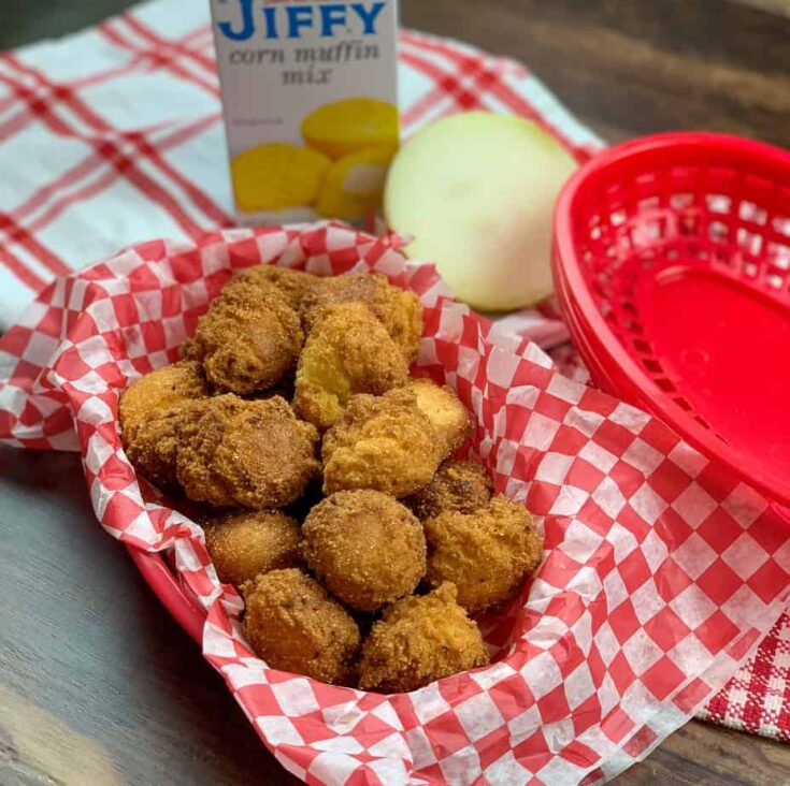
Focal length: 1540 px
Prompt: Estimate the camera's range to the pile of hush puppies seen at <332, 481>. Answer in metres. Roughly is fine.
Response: 0.55

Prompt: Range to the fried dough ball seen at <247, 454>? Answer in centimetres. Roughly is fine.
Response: 55

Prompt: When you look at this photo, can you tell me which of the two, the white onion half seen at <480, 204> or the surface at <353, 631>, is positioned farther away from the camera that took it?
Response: white onion half seen at <480, 204>

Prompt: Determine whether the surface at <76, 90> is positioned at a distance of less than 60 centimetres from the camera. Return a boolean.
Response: False

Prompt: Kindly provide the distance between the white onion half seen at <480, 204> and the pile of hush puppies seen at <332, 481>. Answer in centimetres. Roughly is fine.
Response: 21

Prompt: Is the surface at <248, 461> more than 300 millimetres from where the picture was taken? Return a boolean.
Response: True

